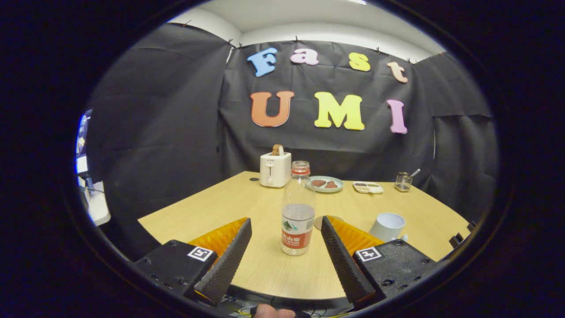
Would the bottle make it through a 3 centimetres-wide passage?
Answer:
No
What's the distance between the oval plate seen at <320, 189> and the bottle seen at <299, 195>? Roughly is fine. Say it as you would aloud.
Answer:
Forty centimetres
